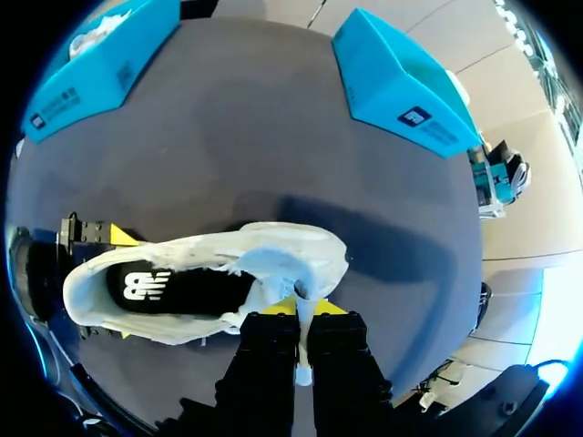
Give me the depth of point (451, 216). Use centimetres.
40.8 cm.
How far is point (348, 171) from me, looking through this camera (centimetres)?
28.4 cm.
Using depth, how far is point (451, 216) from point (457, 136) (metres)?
0.215 m.
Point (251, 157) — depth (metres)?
0.230 m.
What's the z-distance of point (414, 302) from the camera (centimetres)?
31.7 cm.
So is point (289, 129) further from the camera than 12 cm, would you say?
Yes.
